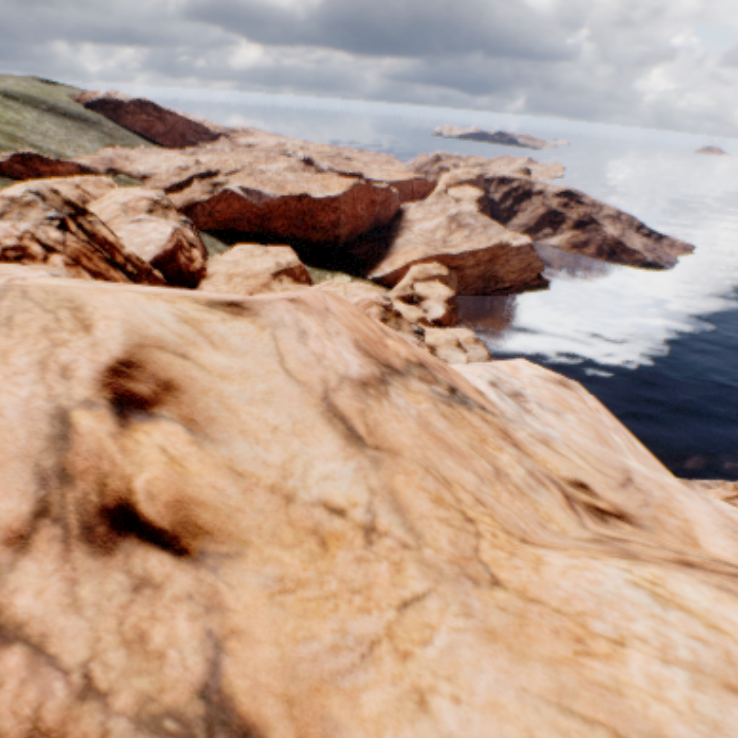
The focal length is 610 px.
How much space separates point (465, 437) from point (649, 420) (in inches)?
2241

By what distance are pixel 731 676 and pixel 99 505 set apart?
5.39 meters

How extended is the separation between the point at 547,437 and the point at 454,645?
7272mm

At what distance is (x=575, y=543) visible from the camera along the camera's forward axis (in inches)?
290

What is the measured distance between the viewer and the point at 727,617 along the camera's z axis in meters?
6.31

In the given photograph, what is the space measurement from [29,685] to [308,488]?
119 inches

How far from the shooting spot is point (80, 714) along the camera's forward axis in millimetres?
3073

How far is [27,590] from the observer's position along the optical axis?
3586mm

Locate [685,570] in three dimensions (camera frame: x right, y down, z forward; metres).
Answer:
(3.38, 2.21, 7.14)

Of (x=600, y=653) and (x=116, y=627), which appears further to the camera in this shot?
(x=600, y=653)

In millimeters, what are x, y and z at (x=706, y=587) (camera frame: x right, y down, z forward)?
(3390, 2255, 6739)

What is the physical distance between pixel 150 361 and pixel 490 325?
238 feet

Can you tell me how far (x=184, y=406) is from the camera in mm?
5823

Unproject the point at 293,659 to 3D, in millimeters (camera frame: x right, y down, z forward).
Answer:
(-530, 1982, 4032)

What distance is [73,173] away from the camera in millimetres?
68699

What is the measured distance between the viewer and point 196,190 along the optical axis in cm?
7435

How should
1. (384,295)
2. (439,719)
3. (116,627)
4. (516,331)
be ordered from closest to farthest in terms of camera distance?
(116,627)
(439,719)
(384,295)
(516,331)

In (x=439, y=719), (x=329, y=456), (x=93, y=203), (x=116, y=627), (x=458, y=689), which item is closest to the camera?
(x=116, y=627)

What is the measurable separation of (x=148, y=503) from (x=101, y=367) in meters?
1.74

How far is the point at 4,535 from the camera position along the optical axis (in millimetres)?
3874

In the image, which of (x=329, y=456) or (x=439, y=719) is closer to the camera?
(x=439, y=719)

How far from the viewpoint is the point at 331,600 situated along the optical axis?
469 centimetres

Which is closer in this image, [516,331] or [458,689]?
[458,689]
